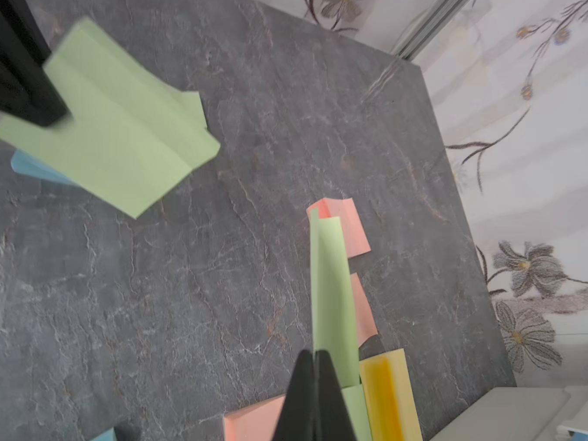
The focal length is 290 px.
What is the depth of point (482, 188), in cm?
56.8
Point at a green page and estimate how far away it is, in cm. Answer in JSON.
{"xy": [130, 141], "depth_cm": 15.1}
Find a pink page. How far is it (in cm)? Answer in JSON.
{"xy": [365, 324], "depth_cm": 38.7}
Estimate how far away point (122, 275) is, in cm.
28.7
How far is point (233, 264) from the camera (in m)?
0.341
